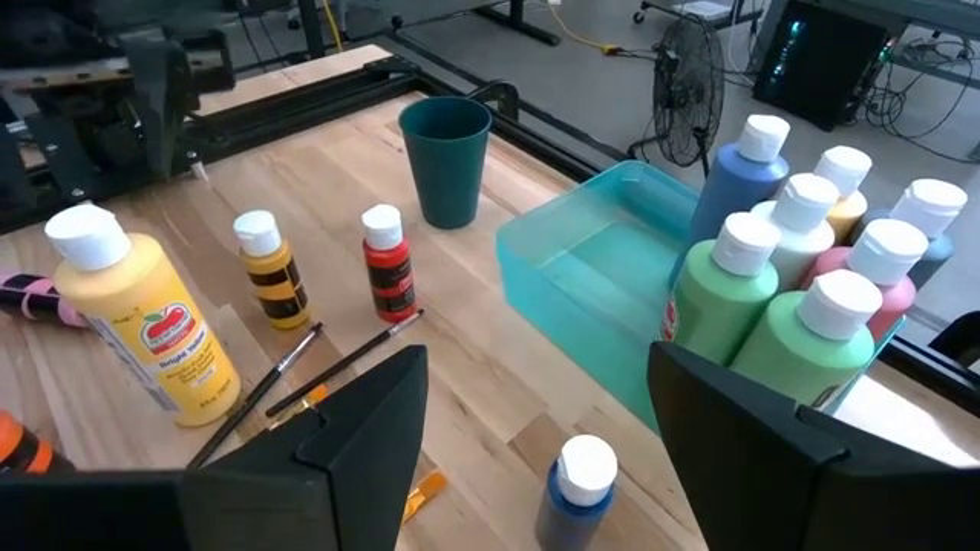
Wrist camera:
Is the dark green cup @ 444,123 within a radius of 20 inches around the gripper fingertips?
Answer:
yes
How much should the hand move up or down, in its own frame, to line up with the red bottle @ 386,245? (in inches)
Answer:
down: 1.9 inches
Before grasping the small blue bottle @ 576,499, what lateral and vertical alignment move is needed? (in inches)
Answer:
right: 1.0 inches, down: 4.9 inches
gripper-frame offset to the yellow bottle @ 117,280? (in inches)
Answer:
left: 8.1 inches, down: 1.4 inches, forward: 5.4 inches
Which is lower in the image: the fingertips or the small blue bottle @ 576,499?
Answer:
the small blue bottle @ 576,499
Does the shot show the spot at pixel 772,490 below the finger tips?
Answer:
yes
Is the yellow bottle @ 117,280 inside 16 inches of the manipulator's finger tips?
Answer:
yes
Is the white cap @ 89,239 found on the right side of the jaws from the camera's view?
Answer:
no
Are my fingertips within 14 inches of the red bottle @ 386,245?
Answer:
yes
